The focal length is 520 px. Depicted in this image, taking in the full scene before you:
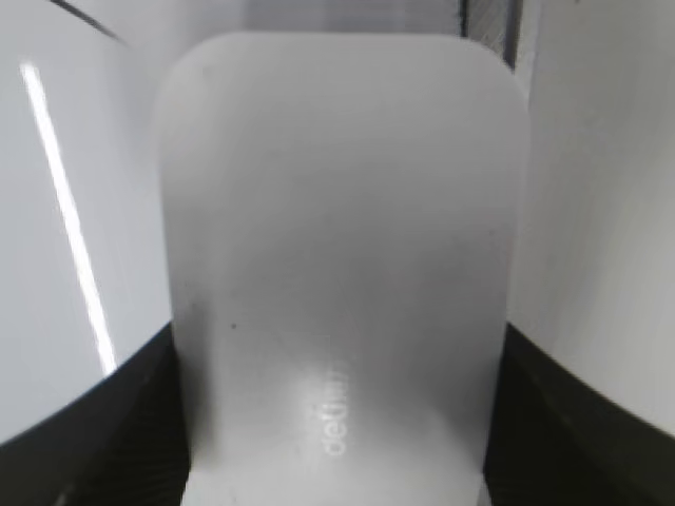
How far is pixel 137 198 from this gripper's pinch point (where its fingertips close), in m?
0.079

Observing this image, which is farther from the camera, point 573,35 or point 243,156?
point 573,35

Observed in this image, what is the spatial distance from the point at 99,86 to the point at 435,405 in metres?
0.121

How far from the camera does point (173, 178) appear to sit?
92 mm

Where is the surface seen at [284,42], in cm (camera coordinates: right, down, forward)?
(-0.9, -3.2, 8.6)

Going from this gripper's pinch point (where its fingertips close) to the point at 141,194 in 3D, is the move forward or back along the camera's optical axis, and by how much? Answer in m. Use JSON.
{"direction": "forward", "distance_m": 0.036}

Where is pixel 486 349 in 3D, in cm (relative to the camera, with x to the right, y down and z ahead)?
(2.7, 2.2, 9.7)

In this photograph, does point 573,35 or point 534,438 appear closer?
point 534,438

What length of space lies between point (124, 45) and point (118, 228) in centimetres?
5.5

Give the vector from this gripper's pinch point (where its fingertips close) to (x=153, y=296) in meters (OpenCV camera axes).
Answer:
(-0.061, -0.005, 0.051)

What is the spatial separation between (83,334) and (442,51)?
0.516ft

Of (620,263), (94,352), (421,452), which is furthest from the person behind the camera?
(94,352)

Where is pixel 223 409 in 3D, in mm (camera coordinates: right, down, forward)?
(-23, 35, 103)

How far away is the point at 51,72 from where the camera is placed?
0.144 meters

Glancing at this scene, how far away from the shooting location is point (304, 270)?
3.77 inches

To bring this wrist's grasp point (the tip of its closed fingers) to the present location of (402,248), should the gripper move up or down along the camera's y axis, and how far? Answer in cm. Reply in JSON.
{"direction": "up", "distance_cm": 2.3}

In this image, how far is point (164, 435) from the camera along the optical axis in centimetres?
9.0

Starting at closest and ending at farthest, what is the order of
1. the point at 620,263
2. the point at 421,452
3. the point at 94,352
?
the point at 421,452 < the point at 620,263 < the point at 94,352

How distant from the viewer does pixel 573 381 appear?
0.283 feet

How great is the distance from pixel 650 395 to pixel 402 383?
12.6cm

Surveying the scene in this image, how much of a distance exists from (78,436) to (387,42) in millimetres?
75

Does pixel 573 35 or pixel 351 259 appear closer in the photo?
pixel 351 259

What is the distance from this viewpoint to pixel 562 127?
14.4cm

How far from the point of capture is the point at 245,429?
104 mm

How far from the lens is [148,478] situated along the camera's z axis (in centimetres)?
8.2

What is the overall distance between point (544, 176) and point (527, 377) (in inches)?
3.17

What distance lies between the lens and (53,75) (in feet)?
0.473
